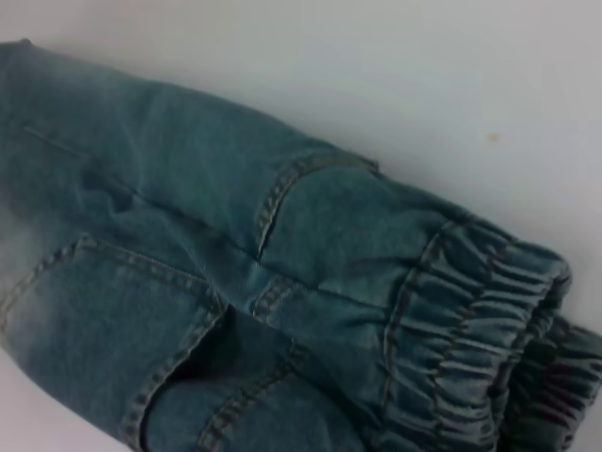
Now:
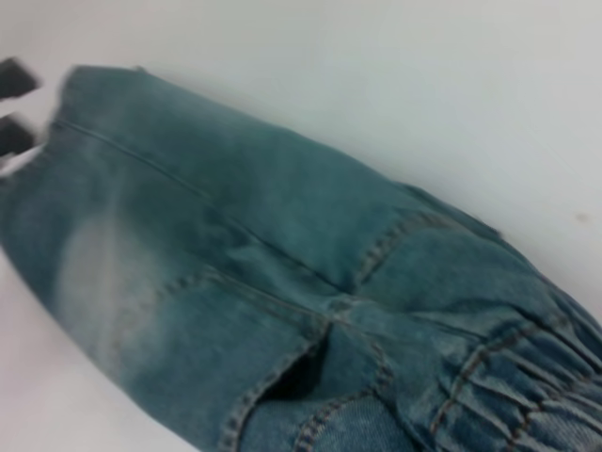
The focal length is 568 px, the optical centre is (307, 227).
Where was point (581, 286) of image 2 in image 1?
[484, 201]
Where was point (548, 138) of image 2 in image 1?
[440, 54]
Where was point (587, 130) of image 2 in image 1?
[477, 39]
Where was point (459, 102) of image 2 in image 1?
[349, 30]
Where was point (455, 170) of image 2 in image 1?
[351, 102]
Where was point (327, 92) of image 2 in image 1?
[216, 40]
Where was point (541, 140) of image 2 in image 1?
[433, 57]
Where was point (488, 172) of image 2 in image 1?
[384, 99]
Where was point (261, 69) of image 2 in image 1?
[146, 26]
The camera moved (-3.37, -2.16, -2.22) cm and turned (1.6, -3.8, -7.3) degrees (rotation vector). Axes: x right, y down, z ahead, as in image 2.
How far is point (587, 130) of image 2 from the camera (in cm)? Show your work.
Same point in image 1: (477, 39)
Lens distortion: small
Corrected for the turn = (477, 39) rotated by (-1.6, 3.8, 7.3) degrees = (539, 78)
Disparity in y = 78 − 130 = -52 px
Pixels from centre = 78 − 227 = -149 px
Depth = (focal length × move down − pixels from centre × move ahead) / disparity = (568 × (-2.16) − (-149) × (-2.22)) / (-52) = (-1226.88 − 330.78) / (-52) = -1557.66 / (-52) = 30.0 cm
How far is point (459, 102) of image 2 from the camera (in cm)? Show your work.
Same point in image 1: (349, 30)
Lens distortion: small
Corrected for the turn = (349, 30) rotated by (-1.6, 3.8, 7.3) degrees = (410, 55)
Disparity in x = 410 − 459 = -49 px
Pixels from centre = 410 − 307 = 103 px
Depth = (focal length × move right − pixels from centre × move ahead) / disparity = (568 × (-3.37) − 103 × (-2.22)) / (-49) = (-1914.16 − (-228.66)) / (-49) = -1685.5 / (-49) = 34.4 cm
